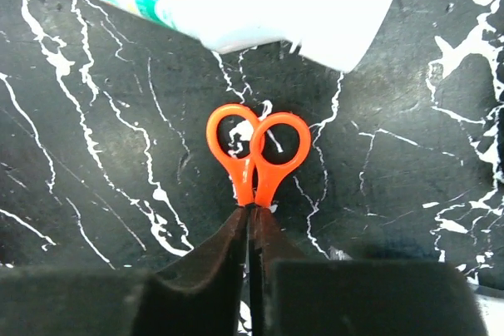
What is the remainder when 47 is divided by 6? The remainder is 5
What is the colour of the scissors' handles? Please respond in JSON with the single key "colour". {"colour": "orange"}
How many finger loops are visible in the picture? Two finger loops
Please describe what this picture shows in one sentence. A dark gripper is positioned at a small pair of scissors on a black surface with white veining, with part of a white container visible at the top.
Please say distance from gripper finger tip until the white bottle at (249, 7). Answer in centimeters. 9.1
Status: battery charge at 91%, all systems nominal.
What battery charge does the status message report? 91%
